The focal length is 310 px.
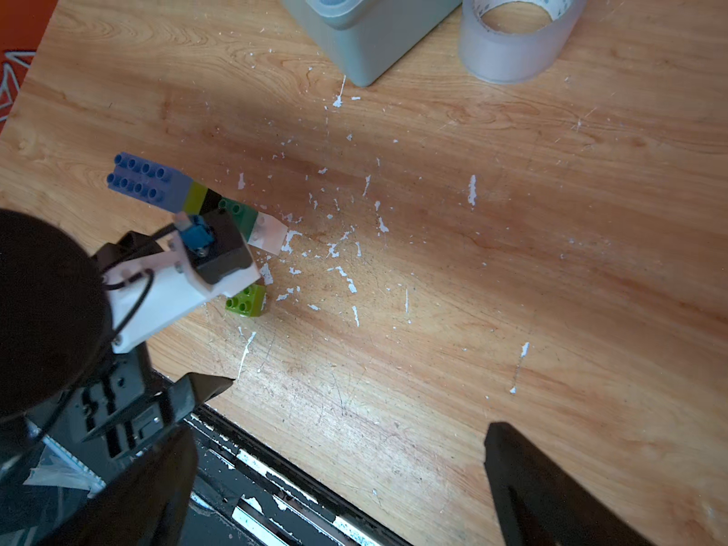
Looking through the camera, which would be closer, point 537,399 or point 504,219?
point 537,399

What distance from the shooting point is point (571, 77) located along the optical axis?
0.974 ft

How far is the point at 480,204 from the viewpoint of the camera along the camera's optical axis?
297 millimetres

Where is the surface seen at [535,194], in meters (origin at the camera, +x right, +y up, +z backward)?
(0.154, 0.066, -0.289)

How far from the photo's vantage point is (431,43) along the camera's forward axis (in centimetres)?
32.8

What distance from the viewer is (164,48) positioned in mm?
405

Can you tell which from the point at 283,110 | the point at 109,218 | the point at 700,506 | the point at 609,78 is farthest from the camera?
the point at 109,218

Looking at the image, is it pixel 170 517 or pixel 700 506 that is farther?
pixel 700 506

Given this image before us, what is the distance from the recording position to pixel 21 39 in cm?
46.7

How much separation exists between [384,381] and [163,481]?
230 mm

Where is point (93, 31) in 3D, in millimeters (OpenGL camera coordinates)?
(-427, 356, -440)

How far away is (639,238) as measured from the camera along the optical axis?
270mm

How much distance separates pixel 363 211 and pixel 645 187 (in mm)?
239

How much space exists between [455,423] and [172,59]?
1.779 feet

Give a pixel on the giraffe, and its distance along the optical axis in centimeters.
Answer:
(195,199), 25.7 centimeters

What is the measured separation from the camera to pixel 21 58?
476 millimetres

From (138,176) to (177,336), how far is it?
181 mm

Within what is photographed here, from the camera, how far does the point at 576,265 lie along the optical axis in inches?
10.87
